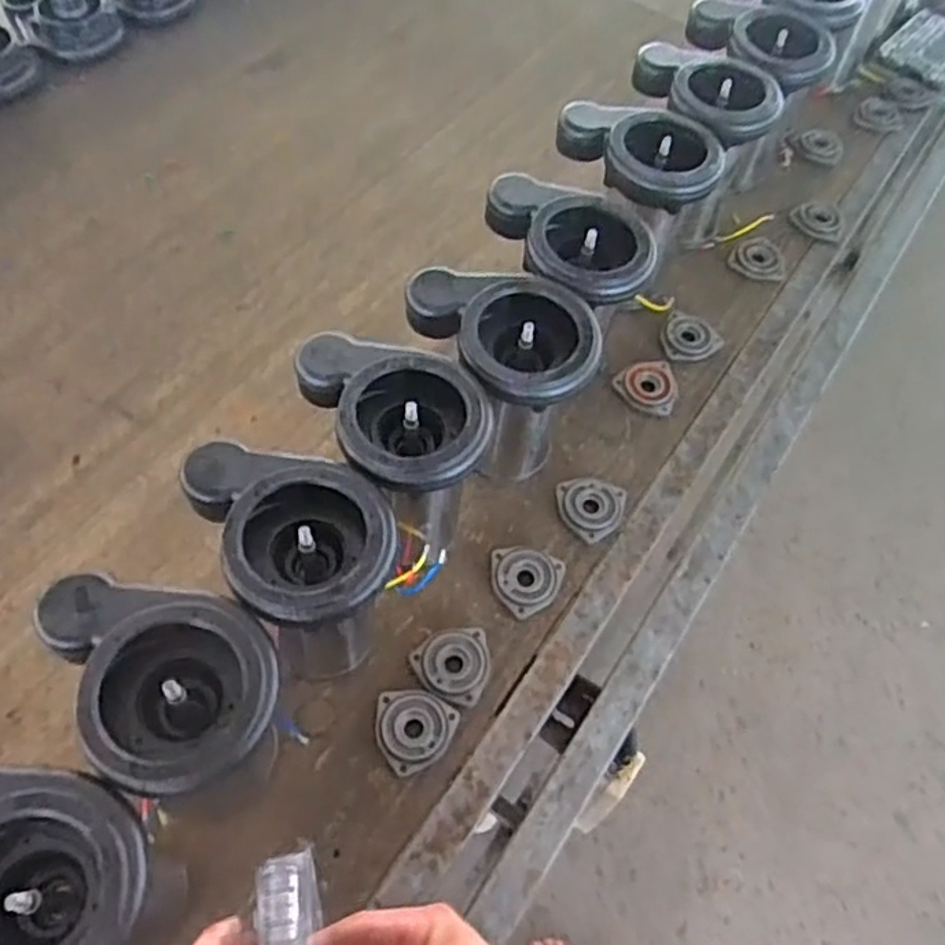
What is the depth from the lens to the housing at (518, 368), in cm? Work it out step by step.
Edges: (504, 274), (504, 481)
Physical size parallel to the image plane ≈ 19.4 cm
Apparent size = 481 - 274 = 207 px
Focal length ≈ 790 px
Distance = focal length · physical size / apparent size = 790 · 19.4 / 207 = 74.0 cm
